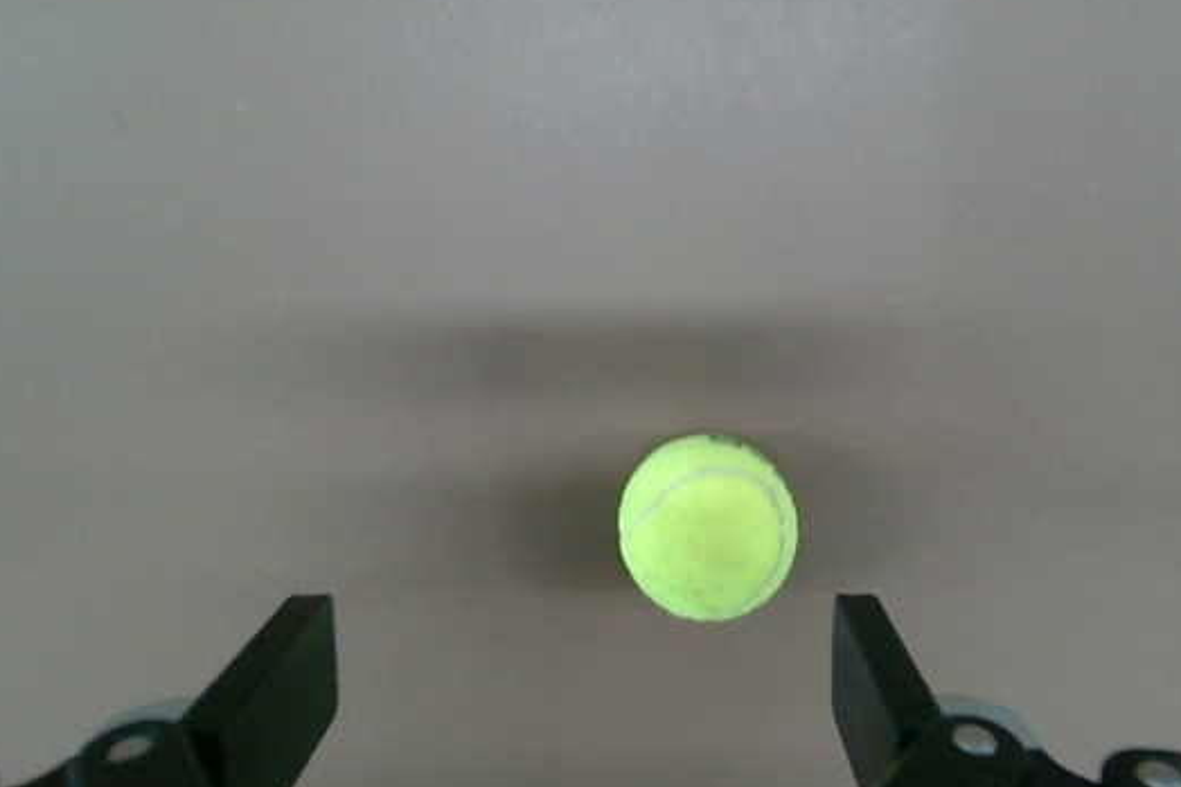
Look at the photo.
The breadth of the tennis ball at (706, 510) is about 6 cm.
